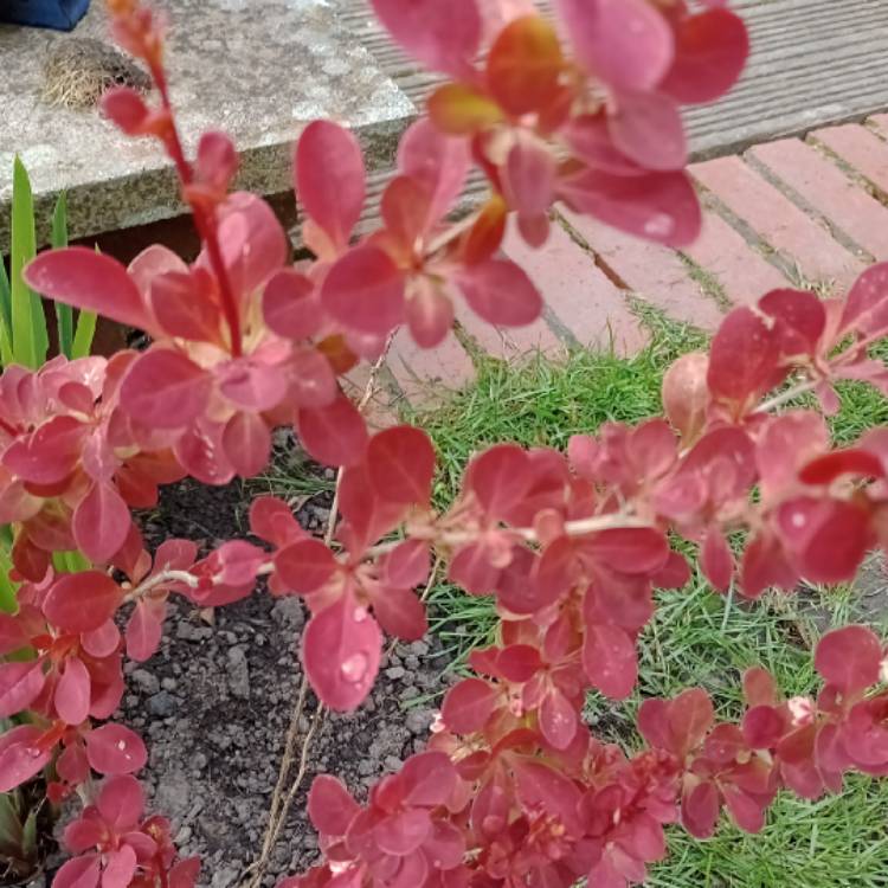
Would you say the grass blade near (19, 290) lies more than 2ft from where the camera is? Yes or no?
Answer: yes
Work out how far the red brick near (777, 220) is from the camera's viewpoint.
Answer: 5.2ft
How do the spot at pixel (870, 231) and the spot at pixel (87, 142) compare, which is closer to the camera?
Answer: the spot at pixel (87, 142)
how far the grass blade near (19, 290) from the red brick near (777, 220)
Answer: 2.7ft
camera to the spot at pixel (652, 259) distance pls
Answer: 5.0ft
